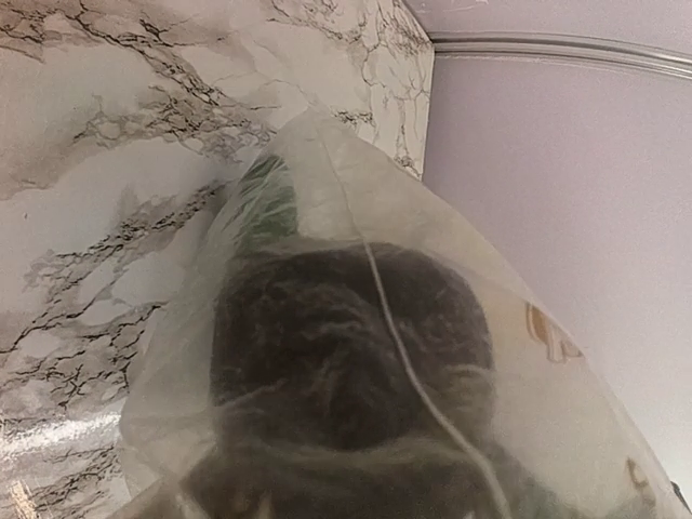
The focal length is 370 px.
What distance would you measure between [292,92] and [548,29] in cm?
42.1

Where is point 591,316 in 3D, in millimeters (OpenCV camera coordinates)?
(347, 72, 449)

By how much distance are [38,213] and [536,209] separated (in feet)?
1.793

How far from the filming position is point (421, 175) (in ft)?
1.700

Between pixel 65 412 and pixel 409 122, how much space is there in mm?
463

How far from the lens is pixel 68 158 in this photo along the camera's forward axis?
0.126 metres

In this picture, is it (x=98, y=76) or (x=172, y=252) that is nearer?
(x=98, y=76)

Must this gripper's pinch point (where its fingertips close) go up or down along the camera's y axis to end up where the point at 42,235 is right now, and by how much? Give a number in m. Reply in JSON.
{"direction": "up", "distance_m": 0.067}

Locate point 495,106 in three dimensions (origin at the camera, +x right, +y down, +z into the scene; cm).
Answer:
(21.8, -24.4, 49.2)

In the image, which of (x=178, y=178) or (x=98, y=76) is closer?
(x=98, y=76)

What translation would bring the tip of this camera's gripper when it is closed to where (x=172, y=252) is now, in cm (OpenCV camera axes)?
(-10.4, -6.1, 9.7)

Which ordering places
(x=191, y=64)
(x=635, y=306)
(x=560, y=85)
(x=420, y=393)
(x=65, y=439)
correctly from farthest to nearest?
(x=560, y=85)
(x=635, y=306)
(x=191, y=64)
(x=65, y=439)
(x=420, y=393)

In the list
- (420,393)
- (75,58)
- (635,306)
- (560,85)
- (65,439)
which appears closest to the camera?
(420,393)

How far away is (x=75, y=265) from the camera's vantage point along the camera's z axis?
13.9 cm

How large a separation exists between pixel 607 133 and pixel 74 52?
0.592 m

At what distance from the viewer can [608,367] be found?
0.437 m

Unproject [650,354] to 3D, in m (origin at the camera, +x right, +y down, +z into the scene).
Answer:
(0.438, 0.129, 0.403)

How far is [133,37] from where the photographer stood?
5.35 inches

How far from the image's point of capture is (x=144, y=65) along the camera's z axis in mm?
147

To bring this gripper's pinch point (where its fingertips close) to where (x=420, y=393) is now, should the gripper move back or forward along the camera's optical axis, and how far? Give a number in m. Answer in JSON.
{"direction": "back", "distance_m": 0.018}

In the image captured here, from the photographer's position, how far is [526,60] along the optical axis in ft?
1.512

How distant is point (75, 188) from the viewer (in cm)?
13.3

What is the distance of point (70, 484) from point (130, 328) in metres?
0.102

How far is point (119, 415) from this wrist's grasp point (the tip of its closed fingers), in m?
0.157

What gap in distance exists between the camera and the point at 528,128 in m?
0.474

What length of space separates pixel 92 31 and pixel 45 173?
7.0cm

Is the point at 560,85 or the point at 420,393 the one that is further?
the point at 560,85
